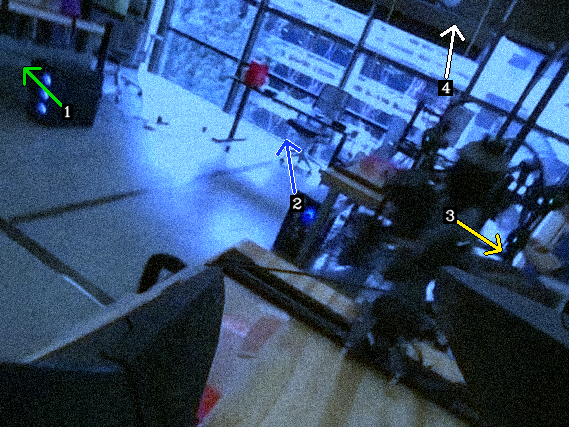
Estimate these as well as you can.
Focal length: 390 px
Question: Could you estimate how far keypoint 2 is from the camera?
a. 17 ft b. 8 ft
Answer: a.

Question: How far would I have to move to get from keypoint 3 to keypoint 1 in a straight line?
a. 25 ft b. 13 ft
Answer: b.

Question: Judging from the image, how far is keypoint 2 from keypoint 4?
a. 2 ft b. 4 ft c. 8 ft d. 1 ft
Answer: c.

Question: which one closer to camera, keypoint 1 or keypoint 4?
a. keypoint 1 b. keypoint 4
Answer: a.

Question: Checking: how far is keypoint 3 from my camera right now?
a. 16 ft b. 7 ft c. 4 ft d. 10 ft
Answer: b.

